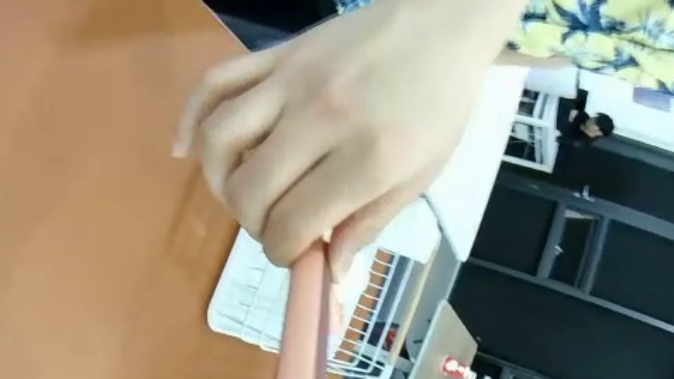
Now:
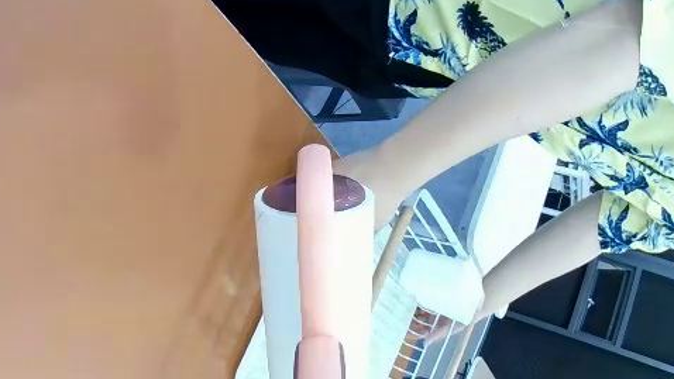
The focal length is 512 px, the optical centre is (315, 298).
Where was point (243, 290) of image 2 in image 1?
[211, 233]
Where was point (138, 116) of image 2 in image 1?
[116, 78]
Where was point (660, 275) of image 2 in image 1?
[628, 224]
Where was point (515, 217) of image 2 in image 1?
[475, 165]
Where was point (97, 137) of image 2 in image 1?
[81, 98]
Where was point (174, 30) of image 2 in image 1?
[145, 1]
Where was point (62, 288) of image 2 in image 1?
[53, 232]
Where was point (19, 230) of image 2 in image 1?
[15, 182]
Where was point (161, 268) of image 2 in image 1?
[139, 212]
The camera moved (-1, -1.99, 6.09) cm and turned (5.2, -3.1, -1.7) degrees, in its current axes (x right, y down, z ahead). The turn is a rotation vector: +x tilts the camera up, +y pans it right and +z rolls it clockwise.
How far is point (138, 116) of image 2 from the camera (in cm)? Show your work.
In image 1: (116, 78)
Lens distortion: too large to triangulate
Depth ≈ 39.5 cm
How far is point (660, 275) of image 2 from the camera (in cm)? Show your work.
In image 1: (628, 224)
Lens distortion: too large to triangulate
Depth ≈ 424.5 cm
